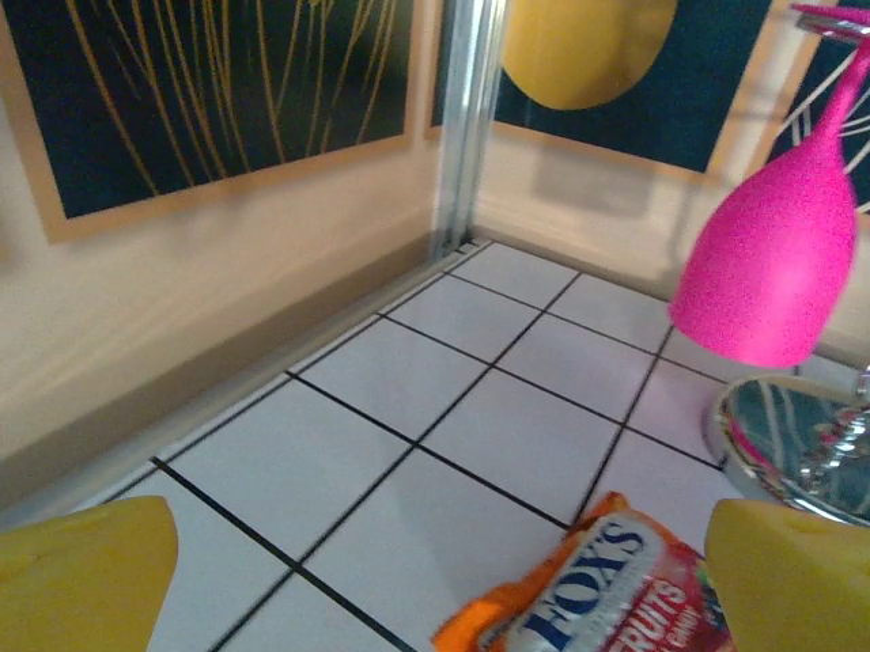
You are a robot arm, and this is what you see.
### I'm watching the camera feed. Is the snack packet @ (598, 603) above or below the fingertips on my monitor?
Below

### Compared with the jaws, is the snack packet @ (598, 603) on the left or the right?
Right

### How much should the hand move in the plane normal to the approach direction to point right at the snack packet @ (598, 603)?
6.5 centimetres right; 12.3 centimetres down

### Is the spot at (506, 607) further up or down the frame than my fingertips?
Down

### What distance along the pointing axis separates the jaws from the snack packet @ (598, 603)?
7.6 centimetres

